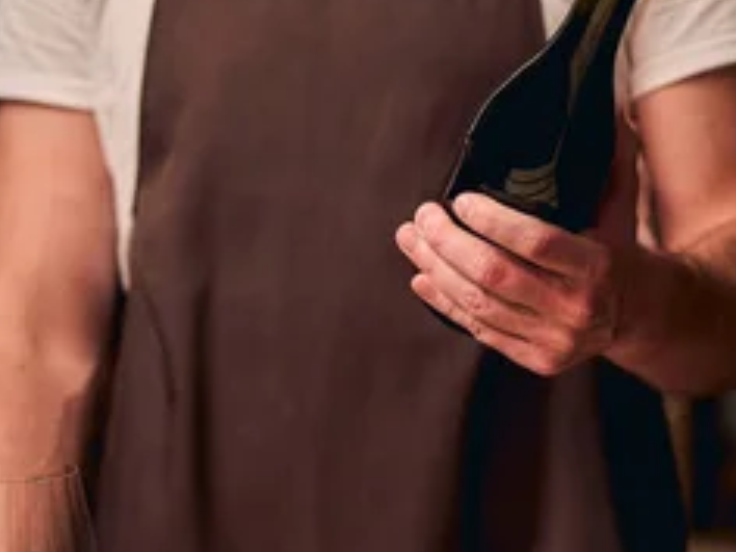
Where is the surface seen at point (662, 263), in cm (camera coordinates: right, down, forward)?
(20, -1, 173)

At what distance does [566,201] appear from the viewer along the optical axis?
1.79 m

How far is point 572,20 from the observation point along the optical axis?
1759 mm

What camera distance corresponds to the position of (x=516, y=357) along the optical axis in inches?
65.3

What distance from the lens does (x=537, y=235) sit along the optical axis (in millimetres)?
1572

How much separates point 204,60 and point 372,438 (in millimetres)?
328

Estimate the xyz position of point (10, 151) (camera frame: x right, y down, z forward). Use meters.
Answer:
(-0.29, -0.10, 2.06)

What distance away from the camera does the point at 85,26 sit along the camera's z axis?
205cm

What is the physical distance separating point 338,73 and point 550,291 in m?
0.44

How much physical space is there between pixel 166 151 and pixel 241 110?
0.23 feet

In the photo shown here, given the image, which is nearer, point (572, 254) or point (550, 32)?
point (572, 254)

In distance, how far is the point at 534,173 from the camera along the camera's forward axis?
1.78 meters

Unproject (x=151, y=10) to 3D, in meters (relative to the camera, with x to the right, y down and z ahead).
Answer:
(-0.17, -0.21, 2.02)

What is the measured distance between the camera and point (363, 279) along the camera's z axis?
6.45 ft

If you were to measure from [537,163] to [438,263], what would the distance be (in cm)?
22

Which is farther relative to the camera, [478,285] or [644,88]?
[644,88]

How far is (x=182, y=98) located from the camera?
200 centimetres

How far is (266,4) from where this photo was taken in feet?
6.60

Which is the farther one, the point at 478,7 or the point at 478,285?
the point at 478,7

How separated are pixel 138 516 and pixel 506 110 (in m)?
0.46

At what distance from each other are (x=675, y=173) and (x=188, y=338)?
1.32 ft
